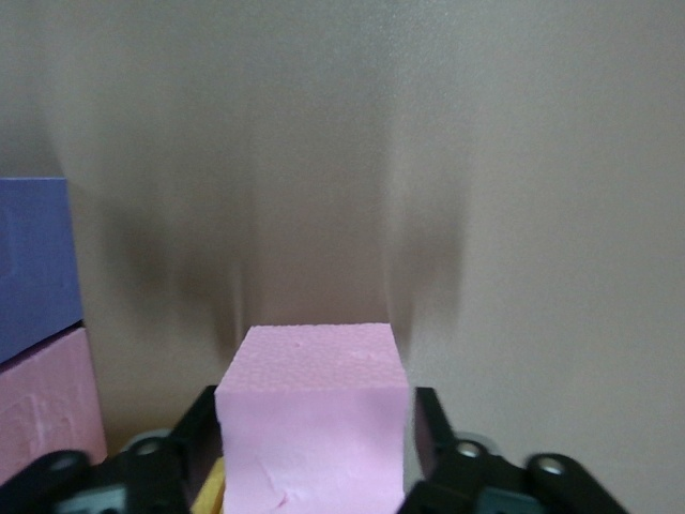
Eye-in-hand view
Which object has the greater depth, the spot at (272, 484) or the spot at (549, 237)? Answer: the spot at (549, 237)
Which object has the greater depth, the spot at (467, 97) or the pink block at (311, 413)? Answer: the spot at (467, 97)
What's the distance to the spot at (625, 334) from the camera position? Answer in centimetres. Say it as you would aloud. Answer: eighteen centimetres
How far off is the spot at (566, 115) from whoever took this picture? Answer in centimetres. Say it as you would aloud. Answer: sixteen centimetres
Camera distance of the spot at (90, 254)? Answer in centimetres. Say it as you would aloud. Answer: seventeen centimetres
